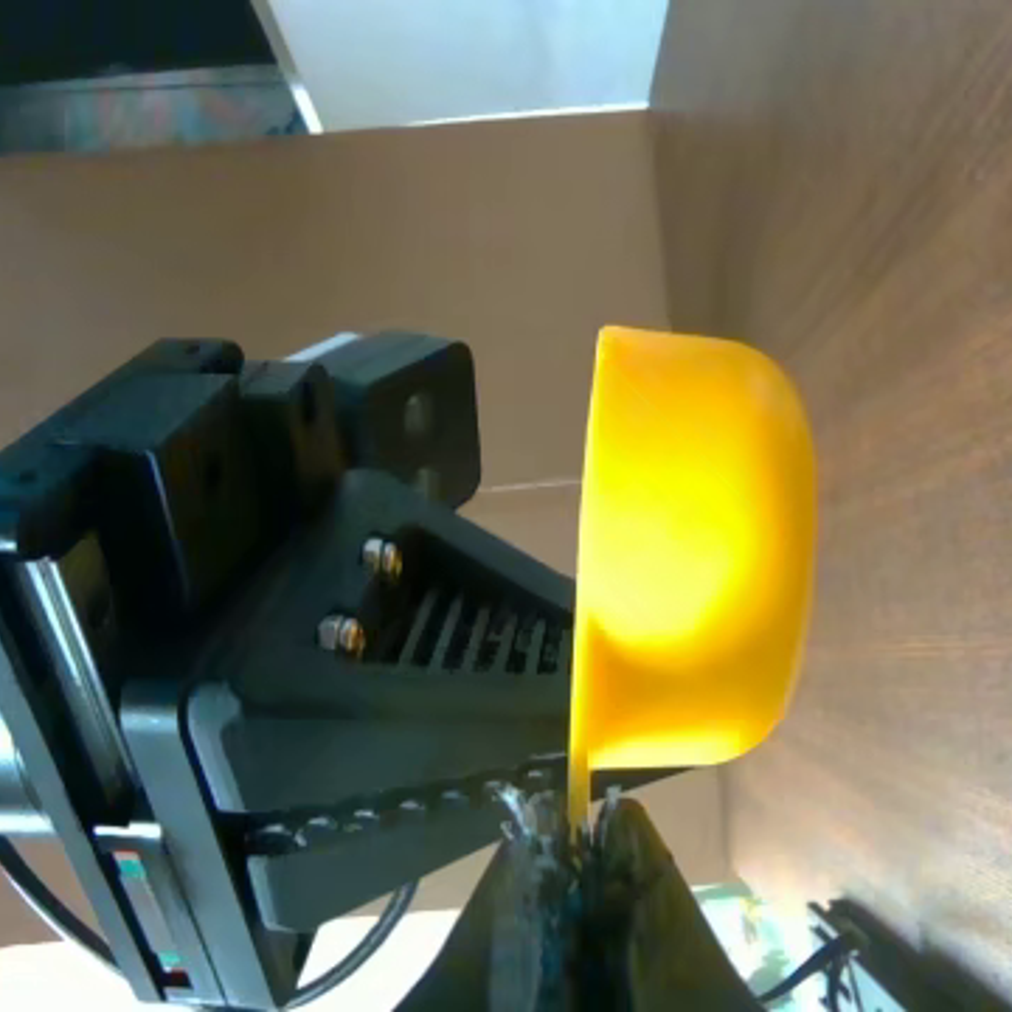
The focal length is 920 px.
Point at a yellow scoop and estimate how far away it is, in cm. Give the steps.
Location: (701, 462)
Edge pixels: (685, 763), (707, 339)
Span in the image = sqrt((707 - 685)^2 + (763 - 339)^2) = 425 px
Actual span: about 5.1 cm
Distance = focal length * actual span / span in the image = 920 * 5.1 / 425 = 11.0 cm
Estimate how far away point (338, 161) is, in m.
0.996
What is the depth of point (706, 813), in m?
0.883
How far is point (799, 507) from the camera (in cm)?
10.7
